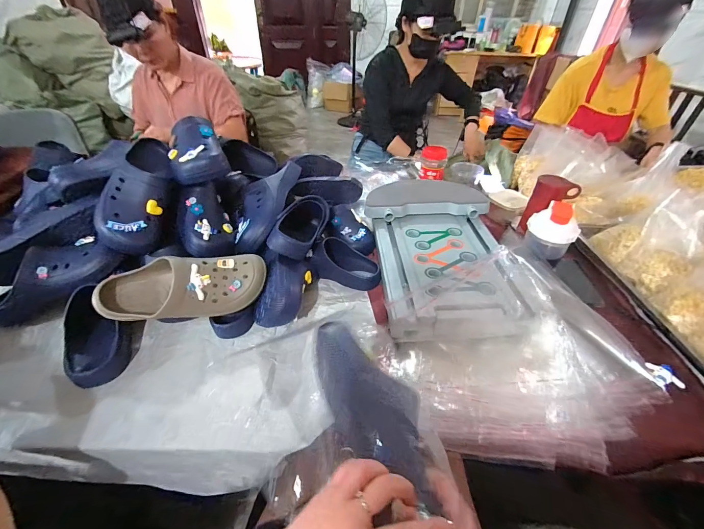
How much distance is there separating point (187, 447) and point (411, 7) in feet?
4.853

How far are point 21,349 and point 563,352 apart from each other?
1.022 meters

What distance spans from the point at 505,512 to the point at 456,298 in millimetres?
967

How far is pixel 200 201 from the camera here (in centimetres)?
70.4

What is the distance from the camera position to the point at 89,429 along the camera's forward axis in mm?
484

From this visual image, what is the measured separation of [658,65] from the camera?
123.9 centimetres

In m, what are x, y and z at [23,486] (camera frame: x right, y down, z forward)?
(-0.520, 0.352, 0.482)

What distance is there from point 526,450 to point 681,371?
0.384 metres

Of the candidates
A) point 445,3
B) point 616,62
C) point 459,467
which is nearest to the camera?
point 459,467

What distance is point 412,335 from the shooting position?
1.968ft

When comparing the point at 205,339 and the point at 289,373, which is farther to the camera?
the point at 205,339

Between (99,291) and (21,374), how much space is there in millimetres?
203

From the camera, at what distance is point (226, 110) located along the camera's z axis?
49.43 inches

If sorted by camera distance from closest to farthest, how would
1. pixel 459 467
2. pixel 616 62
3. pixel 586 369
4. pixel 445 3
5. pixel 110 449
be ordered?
pixel 110 449 → pixel 586 369 → pixel 459 467 → pixel 445 3 → pixel 616 62

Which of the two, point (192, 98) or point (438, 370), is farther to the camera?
point (192, 98)

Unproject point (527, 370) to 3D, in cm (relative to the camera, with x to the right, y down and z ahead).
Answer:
(31.1, 18.7, 53.8)

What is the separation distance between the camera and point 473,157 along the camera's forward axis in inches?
57.02

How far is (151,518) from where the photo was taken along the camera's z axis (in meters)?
0.587

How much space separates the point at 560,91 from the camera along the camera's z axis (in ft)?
4.530

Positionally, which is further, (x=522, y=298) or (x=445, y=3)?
(x=445, y=3)

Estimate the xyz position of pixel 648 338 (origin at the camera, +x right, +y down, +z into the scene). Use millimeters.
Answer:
(622, 155, 639)

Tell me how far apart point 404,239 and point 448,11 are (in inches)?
36.76

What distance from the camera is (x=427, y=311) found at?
0.585m
